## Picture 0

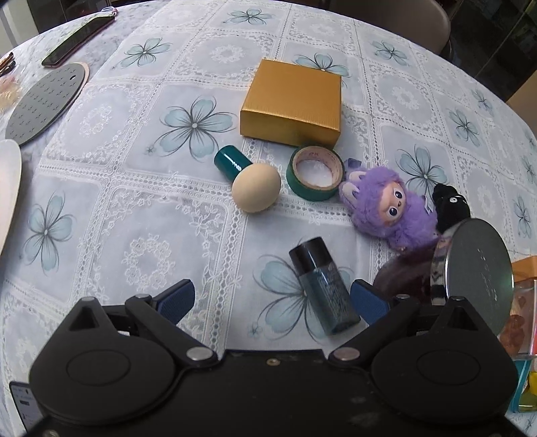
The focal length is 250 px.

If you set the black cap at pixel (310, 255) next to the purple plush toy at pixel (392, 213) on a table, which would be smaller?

the black cap

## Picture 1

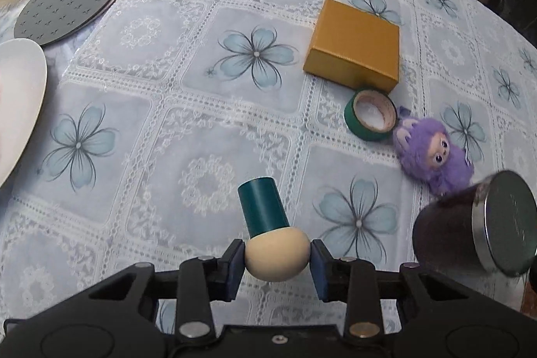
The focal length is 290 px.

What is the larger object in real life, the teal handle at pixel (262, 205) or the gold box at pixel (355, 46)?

the gold box

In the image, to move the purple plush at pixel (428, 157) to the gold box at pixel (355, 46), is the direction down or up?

up

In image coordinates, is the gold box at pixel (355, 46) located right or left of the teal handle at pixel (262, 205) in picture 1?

right

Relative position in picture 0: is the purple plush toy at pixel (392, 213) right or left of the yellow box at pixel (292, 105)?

right

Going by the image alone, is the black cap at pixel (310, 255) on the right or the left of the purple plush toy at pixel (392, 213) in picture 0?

left

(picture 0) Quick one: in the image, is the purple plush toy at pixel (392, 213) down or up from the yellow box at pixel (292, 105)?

down

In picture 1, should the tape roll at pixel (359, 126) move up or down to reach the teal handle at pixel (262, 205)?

down

